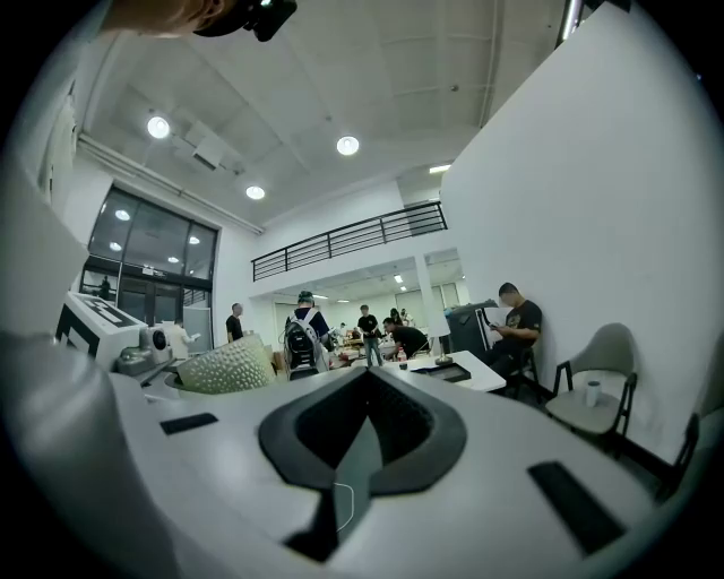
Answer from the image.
Query: Estimate the distance from the camera to the spot at pixel x=215, y=231.
Result: roughly 4.41 m
Query: Estimate the distance from the camera to the spot at pixel x=373, y=310.
Result: roughly 7.41 m
Query: Estimate the distance from the camera to the spot at pixel x=381, y=182.
Result: roughly 4.47 m
Query: Estimate the distance from the camera to the spot at pixel x=422, y=224.
Result: roughly 3.92 m
Query: Estimate the distance from the camera to the spot at pixel x=279, y=253.
Result: roughly 5.08 m
Query: Estimate the distance from the camera to the spot at pixel x=390, y=181.
Result: roughly 4.41 m
Query: What distance is there between the spot at pixel x=215, y=231 and the spot at pixel x=390, y=181?
Result: roughly 5.76 m
Query: How far apart are the spot at pixel x=381, y=182 and the spot at pixel x=422, y=224 in real space, point to point?
Result: roughly 1.83 m
